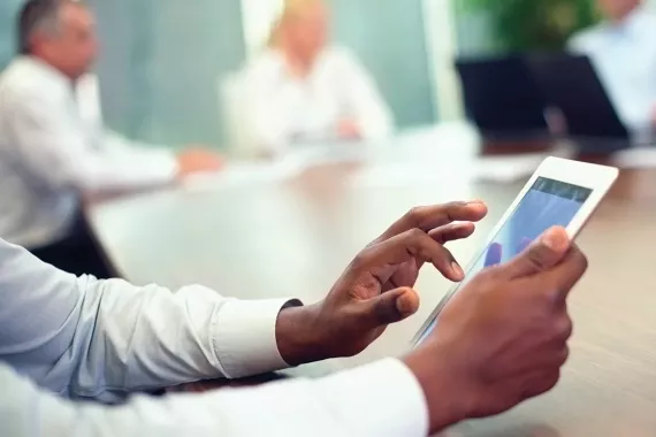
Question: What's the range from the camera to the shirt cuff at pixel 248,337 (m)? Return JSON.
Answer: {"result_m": 1.59}

